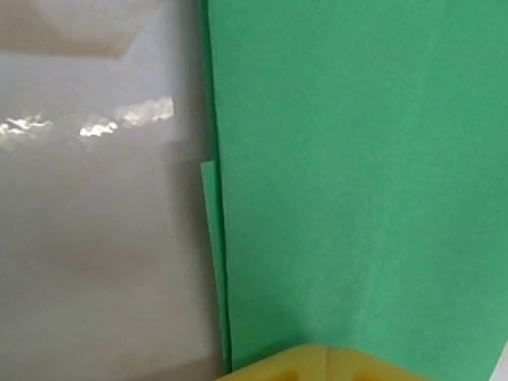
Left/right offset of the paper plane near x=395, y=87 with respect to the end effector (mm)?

right 11

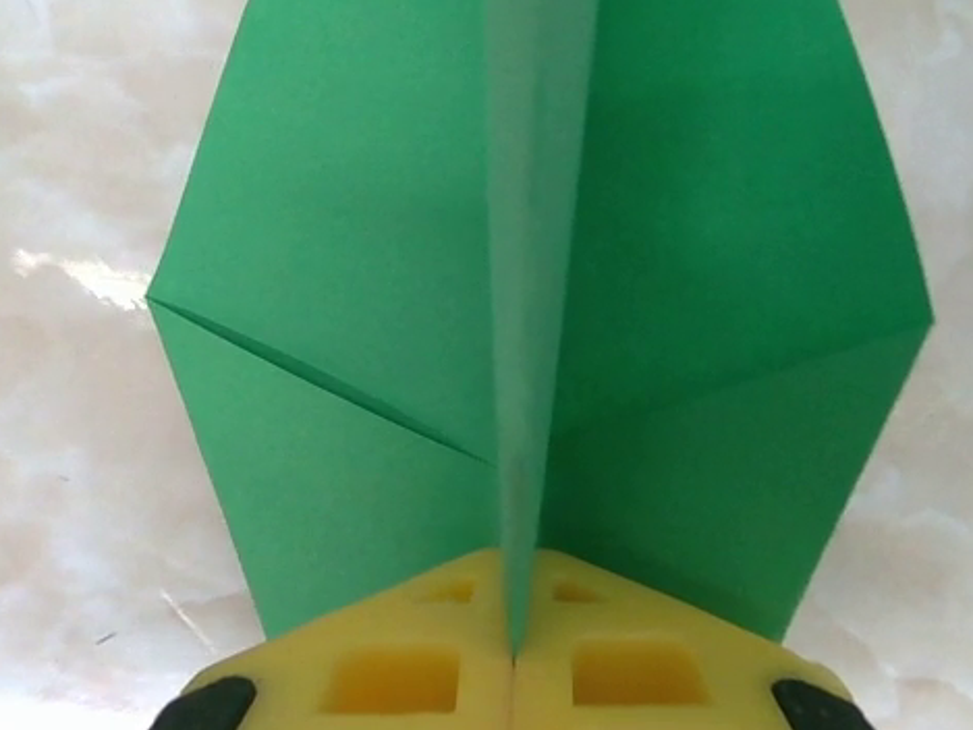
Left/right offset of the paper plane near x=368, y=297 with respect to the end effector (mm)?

left 18

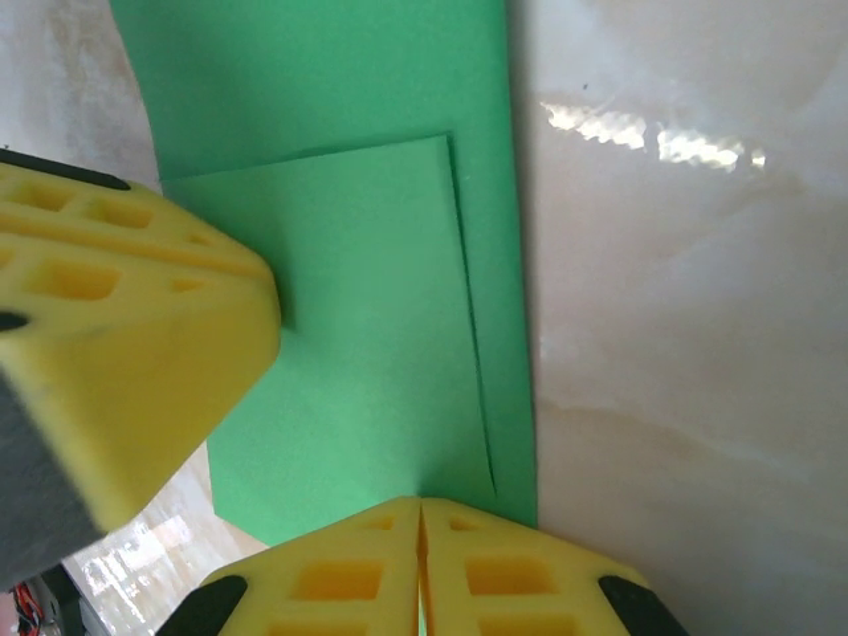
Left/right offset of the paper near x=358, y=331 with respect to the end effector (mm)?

left 12

